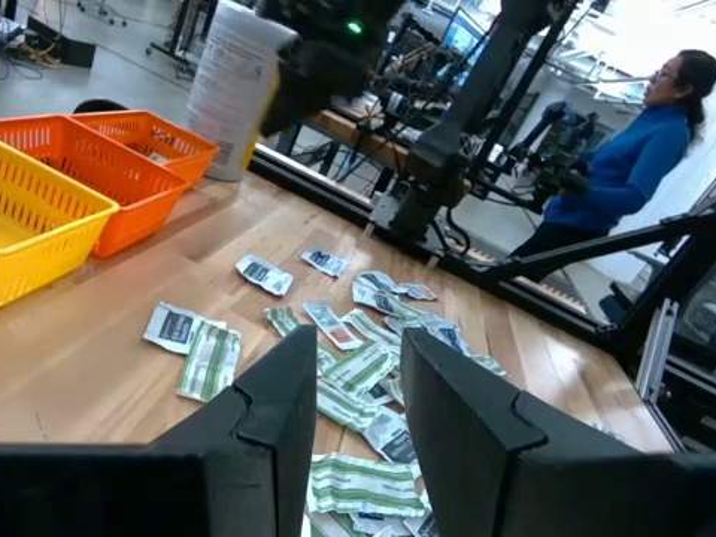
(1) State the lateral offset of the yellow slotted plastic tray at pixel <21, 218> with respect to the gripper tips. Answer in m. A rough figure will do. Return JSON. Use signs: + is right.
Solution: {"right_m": -0.25}
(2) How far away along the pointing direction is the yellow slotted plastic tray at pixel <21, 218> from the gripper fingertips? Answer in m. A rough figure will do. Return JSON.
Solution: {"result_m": 0.27}
